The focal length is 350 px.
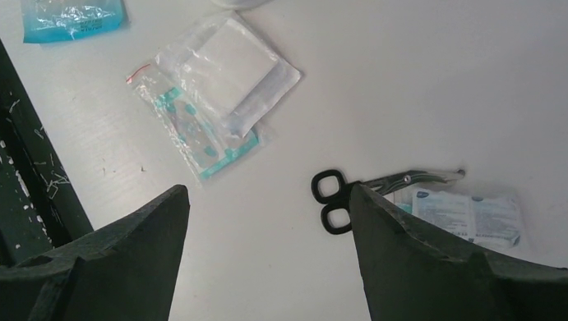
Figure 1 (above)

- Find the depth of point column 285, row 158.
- 0.341 m.
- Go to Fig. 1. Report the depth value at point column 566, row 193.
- 0.352 m.
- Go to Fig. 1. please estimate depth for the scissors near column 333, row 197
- 0.341 m.
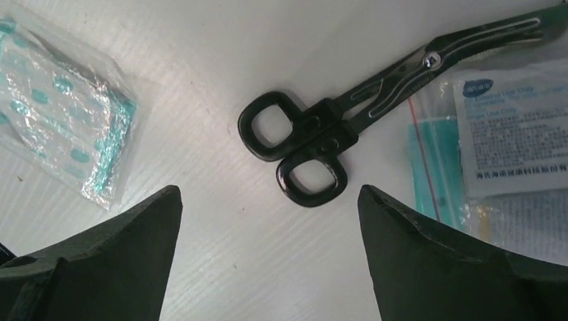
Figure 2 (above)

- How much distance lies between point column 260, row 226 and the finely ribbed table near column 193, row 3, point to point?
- 0.120 m.
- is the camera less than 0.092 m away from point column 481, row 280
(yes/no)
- Yes.
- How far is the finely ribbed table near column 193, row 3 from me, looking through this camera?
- 0.158 m.
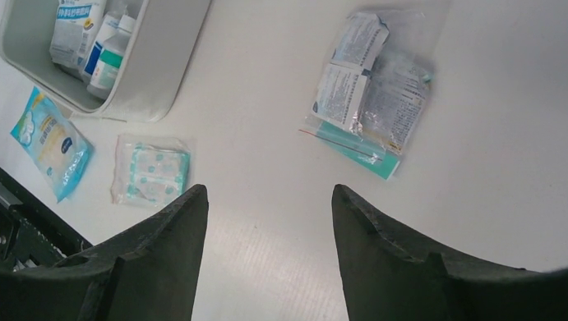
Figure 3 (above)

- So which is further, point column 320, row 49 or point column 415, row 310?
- Point column 320, row 49.
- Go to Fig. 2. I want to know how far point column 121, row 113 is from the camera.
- 0.186 m.
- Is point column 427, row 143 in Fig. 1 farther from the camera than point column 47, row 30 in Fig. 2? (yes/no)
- Yes.
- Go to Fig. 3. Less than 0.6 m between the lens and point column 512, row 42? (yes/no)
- Yes.
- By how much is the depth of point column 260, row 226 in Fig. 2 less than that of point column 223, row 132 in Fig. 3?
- 0.181 m.
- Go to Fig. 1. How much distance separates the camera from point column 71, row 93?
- 0.332 m.
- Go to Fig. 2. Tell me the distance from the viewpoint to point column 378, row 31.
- 0.147 m.
